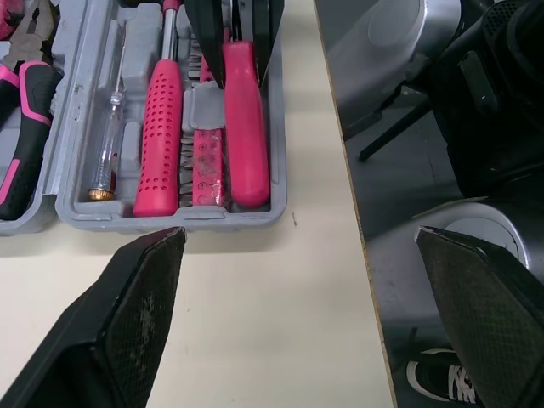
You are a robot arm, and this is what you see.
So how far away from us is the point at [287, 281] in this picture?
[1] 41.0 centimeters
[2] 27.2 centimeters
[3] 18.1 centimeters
[3]
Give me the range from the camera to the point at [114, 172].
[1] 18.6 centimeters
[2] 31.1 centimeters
[1]
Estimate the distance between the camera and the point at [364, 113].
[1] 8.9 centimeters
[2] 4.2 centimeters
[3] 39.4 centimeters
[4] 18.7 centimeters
[3]
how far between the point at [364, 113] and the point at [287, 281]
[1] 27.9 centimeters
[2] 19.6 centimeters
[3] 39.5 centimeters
[1]
